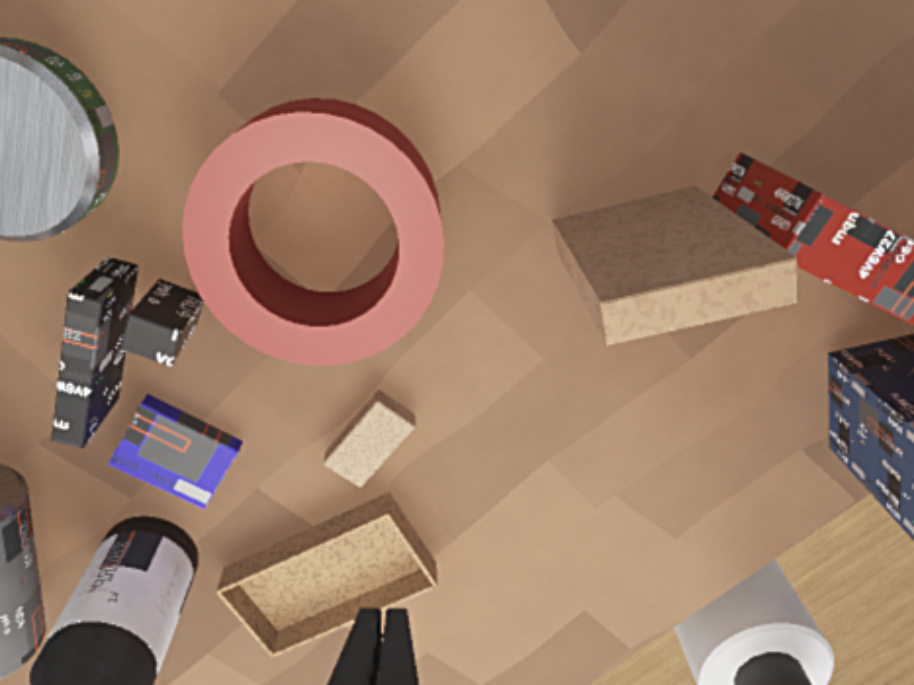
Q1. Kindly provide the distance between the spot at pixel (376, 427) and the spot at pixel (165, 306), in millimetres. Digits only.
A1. 126

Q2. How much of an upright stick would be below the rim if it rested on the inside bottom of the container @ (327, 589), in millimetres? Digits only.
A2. 21

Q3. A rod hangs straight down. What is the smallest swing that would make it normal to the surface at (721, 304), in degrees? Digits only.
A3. 0

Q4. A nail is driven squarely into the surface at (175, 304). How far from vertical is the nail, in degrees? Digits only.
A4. 90

